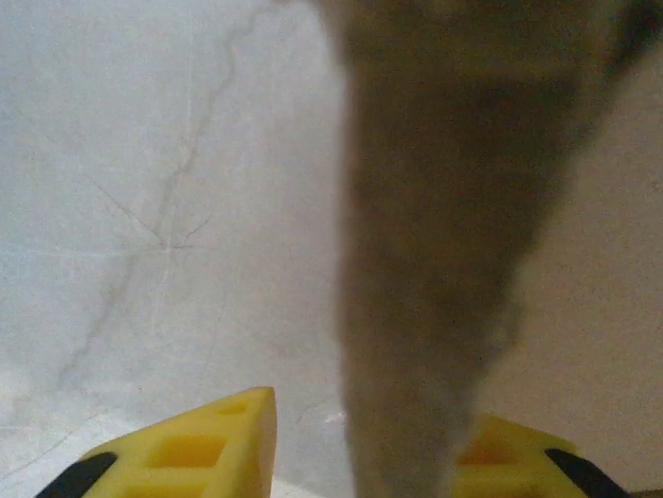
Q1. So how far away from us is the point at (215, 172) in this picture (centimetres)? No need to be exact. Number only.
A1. 11

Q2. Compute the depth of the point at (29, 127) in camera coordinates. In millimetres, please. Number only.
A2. 106

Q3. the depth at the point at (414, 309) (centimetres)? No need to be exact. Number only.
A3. 12

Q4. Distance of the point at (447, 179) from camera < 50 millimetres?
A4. No

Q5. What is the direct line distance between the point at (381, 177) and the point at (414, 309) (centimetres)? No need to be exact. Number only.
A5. 4

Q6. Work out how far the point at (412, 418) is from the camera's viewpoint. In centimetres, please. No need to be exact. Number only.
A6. 7

